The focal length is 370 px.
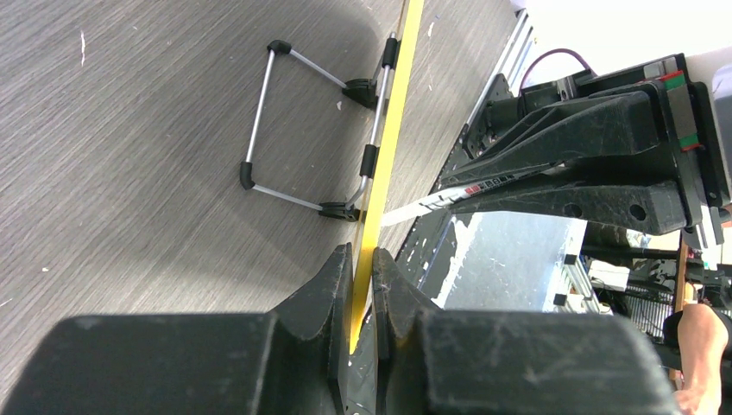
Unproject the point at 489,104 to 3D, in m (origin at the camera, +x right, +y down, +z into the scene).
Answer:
(0.219, -0.186, 0.655)

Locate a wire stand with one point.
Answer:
(302, 130)

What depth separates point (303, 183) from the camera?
39.8cm

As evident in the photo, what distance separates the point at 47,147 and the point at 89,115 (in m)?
0.04

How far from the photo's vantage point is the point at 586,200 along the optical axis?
0.18m

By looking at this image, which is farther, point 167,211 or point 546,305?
point 546,305

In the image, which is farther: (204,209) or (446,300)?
(446,300)

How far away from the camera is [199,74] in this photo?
0.33 metres

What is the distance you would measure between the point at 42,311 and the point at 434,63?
538 millimetres

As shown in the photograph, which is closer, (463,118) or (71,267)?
(71,267)

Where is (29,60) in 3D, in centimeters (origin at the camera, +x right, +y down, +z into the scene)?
(-22.6, -10.1, 24.9)

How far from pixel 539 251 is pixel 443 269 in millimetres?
361

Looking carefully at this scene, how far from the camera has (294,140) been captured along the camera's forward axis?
15.41 inches

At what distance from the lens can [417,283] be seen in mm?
527

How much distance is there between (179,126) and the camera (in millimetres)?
313

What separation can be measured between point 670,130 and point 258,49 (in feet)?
1.11

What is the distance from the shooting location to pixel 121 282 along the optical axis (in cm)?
28.4

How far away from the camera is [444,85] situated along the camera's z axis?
0.58m
